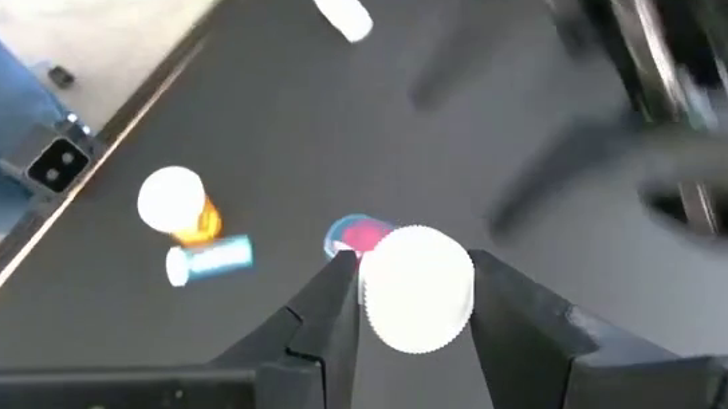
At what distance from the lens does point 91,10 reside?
144.2 centimetres

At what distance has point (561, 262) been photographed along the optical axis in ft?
1.237

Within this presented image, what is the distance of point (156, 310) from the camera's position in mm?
358

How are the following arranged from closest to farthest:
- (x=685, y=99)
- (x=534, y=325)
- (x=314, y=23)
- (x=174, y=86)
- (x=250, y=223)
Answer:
(x=534, y=325) < (x=685, y=99) < (x=250, y=223) < (x=174, y=86) < (x=314, y=23)

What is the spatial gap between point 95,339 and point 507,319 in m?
0.369

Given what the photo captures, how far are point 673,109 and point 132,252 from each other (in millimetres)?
388

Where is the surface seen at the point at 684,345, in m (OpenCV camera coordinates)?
(0.270, 0.119, 0.351)

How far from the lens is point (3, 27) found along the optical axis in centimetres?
140.4

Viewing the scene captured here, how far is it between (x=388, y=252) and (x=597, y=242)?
14.16 inches

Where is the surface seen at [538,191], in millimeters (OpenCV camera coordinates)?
(56, -4, 138)

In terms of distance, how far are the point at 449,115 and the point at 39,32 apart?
1536mm

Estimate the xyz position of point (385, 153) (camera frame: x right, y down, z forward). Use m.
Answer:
(0.021, -0.049, 0.415)

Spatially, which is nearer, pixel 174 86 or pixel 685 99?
pixel 685 99

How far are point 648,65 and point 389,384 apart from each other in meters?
0.284

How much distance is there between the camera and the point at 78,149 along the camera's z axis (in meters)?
0.381

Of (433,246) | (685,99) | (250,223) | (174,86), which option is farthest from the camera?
(174,86)

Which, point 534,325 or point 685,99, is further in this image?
point 685,99

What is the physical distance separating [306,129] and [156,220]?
16.4 cm

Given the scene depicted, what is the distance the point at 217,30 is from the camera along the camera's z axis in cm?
46.8

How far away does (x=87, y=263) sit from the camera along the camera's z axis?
0.371 meters

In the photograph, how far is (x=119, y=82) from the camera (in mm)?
1331

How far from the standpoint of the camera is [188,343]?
1.143 feet

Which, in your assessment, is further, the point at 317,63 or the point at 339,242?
the point at 317,63
